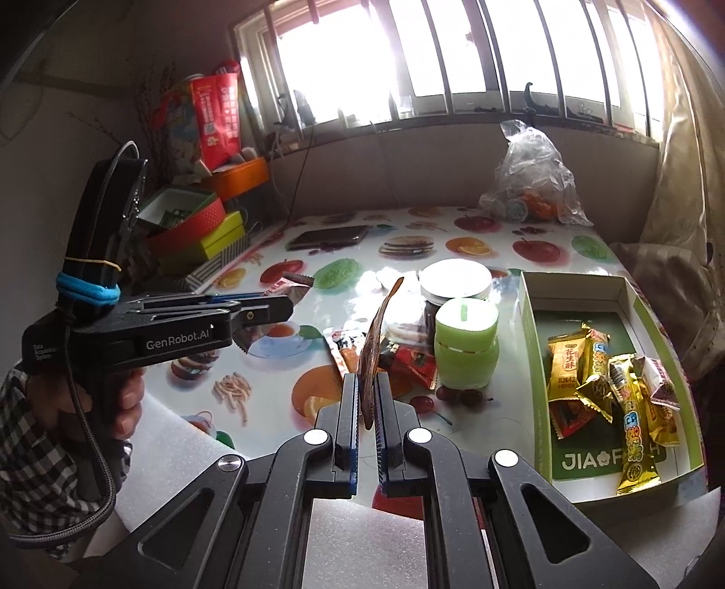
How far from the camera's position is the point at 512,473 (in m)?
0.06

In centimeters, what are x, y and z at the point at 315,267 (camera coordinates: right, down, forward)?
(-7.7, -7.0, 46.9)

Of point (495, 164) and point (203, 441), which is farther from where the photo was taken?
point (495, 164)

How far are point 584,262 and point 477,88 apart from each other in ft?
1.75

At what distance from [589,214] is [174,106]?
1132 millimetres

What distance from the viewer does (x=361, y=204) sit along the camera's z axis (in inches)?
27.72

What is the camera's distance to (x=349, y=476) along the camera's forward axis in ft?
0.21

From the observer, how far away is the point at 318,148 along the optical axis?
0.66 meters

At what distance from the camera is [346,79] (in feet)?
1.81

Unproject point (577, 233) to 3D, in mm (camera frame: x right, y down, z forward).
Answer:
(397, -138, 387)

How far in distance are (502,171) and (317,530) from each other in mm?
585

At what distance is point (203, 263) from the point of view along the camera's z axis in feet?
1.81

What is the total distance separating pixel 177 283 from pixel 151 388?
12.36 inches

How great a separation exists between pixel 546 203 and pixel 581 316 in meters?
0.30

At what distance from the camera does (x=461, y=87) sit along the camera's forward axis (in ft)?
1.69

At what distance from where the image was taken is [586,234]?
1.239 ft

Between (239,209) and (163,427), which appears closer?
(163,427)

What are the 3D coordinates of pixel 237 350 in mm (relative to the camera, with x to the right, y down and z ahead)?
(-156, 53, 327)

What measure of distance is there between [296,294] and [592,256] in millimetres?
437

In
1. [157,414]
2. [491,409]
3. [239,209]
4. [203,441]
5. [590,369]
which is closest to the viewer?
[590,369]

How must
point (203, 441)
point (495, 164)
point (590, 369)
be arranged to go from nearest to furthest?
point (590, 369)
point (203, 441)
point (495, 164)

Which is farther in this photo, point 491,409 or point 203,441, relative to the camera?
point 203,441

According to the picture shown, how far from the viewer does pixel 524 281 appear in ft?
0.90
